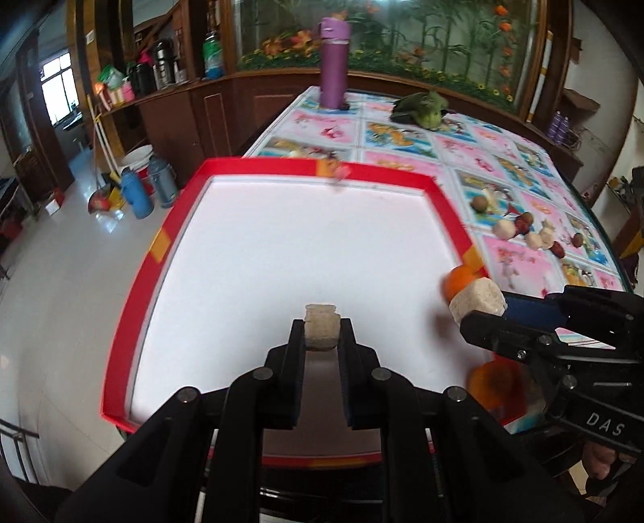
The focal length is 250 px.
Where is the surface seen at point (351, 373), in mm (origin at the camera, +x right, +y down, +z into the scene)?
(11, 38, 80)

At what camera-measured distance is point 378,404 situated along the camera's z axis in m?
0.068

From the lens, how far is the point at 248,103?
1.161m

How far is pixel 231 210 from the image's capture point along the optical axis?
0.741 ft

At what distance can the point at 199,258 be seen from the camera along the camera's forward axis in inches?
7.35

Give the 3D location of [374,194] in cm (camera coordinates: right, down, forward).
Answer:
(6.0, -7.8, 26.1)

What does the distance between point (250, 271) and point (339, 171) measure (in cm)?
13.9

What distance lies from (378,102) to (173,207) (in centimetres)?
58.0

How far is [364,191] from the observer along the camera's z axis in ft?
0.867

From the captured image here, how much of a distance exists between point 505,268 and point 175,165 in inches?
68.47

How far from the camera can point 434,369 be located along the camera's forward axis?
143 mm

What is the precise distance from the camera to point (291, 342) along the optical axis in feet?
0.323

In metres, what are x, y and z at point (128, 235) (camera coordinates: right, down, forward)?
(-1.225, -0.188, 1.232)

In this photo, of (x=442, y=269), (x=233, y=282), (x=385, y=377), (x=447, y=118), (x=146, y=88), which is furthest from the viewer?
(x=146, y=88)

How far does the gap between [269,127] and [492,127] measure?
62.0 cm

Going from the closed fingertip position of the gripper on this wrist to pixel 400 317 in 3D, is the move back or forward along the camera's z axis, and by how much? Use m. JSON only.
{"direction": "forward", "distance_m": 0.038}

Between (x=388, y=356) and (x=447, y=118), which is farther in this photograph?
(x=447, y=118)

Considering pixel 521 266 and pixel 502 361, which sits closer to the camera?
pixel 502 361

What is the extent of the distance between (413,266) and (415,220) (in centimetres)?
6.5

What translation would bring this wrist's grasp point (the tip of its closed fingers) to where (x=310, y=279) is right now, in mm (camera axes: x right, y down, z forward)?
(-6, -24, 53)

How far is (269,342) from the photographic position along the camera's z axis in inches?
5.89

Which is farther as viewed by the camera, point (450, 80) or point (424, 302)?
point (450, 80)

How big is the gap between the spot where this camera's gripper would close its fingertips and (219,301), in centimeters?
7.9

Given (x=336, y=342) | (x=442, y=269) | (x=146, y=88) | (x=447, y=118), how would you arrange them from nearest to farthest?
(x=336, y=342) → (x=442, y=269) → (x=447, y=118) → (x=146, y=88)

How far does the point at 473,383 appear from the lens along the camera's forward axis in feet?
0.403

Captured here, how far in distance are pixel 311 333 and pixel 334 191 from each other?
0.188 m

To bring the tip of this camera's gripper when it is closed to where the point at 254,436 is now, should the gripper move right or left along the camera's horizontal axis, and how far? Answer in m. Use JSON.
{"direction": "left", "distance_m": 0.017}
